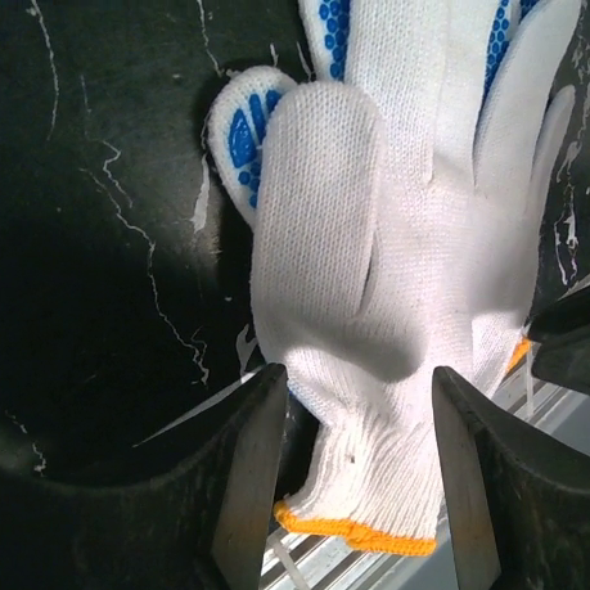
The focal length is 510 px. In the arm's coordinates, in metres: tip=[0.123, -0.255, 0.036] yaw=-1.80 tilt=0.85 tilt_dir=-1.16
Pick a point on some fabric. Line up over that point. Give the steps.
Fabric: pixel (404, 185)
Where the gripper would land: (358, 375)
Offset right in the image ≈ 0.021 m
Offset up in the image ≈ 0.053 m
Image right, in the arm's axes = (cos(yaw), sin(yaw)) = (cos(-1.80), sin(-1.80)) = (-0.227, -0.974)
Image up, in the arm's axes = (-sin(yaw), cos(yaw)) = (0.974, -0.227)
Move = offset right × image right + offset up × image up = 0.021 × (-0.227, -0.974) + 0.053 × (0.974, -0.227) = (0.047, -0.032) m
Target = tip + move = (0.123, -0.255) + (0.047, -0.032) = (0.170, -0.287) m
Distance to move = √(0.047² + (-0.032)²) = 0.057 m
Lined up before the move (within 0.02 m)? 0.057 ≥ 0.02, so no
